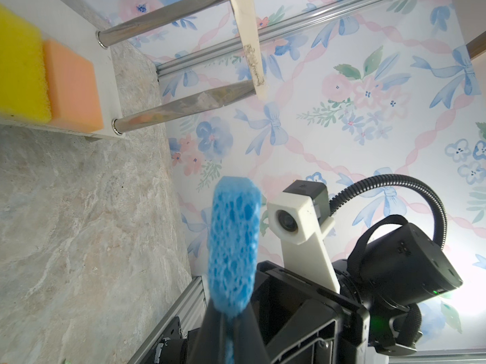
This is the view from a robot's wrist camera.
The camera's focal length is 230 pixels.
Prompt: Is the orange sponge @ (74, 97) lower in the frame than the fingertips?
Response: No.

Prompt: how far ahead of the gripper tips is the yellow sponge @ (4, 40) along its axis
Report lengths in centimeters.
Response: About 21.8 centimetres.

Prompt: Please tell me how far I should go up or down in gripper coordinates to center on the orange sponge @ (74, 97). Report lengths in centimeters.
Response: The gripper's vertical error to the orange sponge @ (74, 97), expressed in its own frame, is 2.9 centimetres up.

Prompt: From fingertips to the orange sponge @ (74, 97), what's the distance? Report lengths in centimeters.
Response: Something like 32.8 centimetres.

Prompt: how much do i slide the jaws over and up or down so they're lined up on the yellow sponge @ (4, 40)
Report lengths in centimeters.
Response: Approximately 23.7 centimetres to the left and 9.3 centimetres up.

